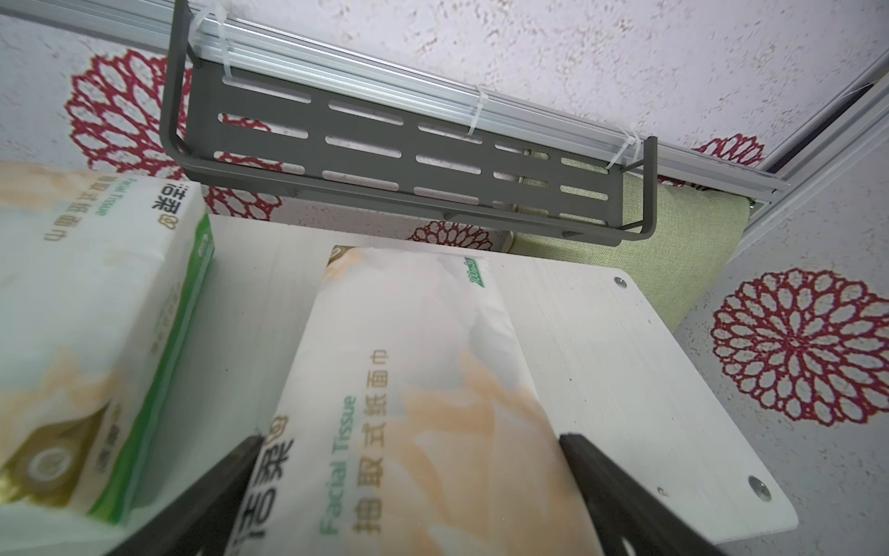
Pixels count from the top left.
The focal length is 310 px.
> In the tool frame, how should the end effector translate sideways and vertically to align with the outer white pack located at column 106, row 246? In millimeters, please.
left by 118 mm, then up by 45 mm
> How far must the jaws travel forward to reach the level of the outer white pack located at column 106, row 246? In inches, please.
about 1.8 in
